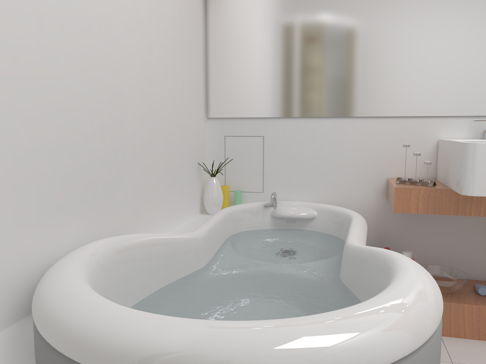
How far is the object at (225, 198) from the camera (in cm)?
251.5
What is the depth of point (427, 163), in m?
2.026
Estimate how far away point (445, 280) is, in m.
2.078
